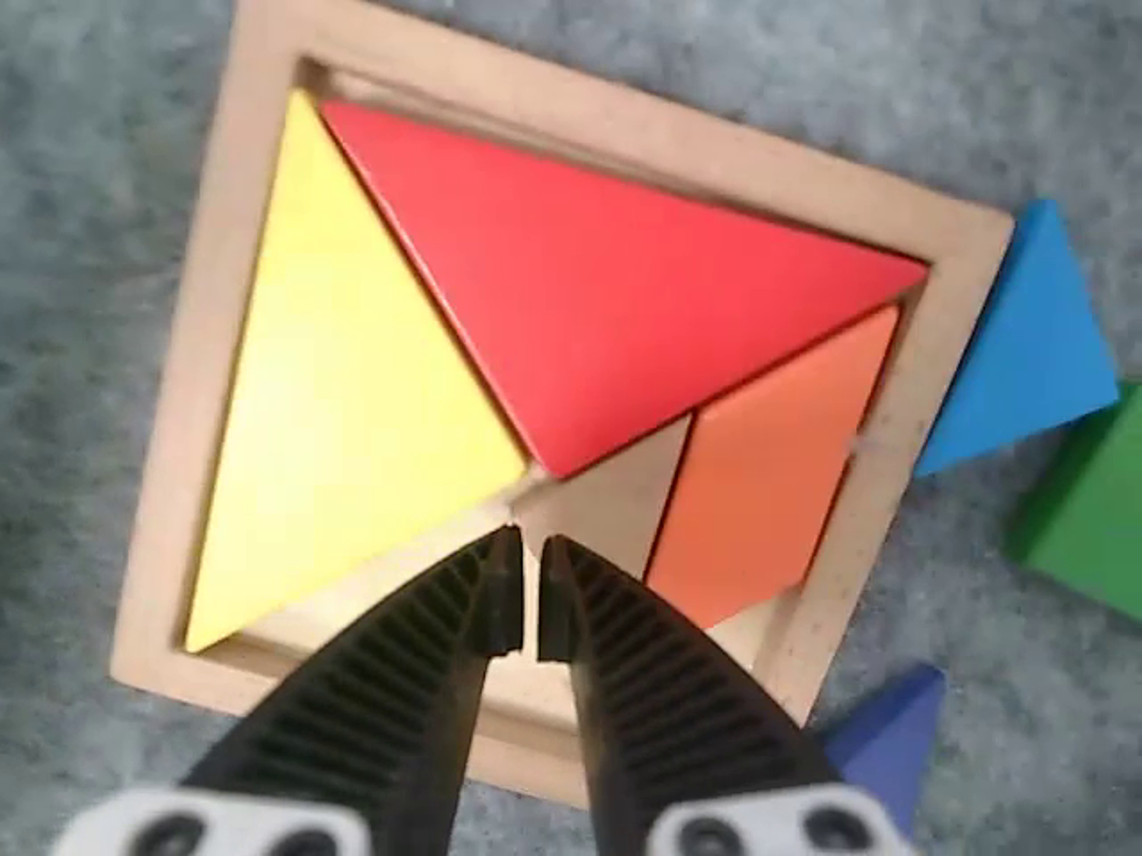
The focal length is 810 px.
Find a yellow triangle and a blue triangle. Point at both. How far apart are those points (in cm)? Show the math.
Yellow triangle: at (366, 436), depth ~ 13.7 cm
Blue triangle: at (1037, 370), depth ~ 13.0 cm
Offset across the image ~ 11.0 cm
Depth offset = 13.7 - 13.0 = 0.7 cm
Distance = sqrt(offset across the image**2 + depth offset**2) = sqrt(11.0**2 + 0.7**2) = 11.0 cm
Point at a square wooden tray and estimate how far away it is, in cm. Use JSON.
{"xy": [375, 54], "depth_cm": 12.3}
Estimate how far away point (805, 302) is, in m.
0.13
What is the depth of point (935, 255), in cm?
12.8
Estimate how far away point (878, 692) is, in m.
0.16
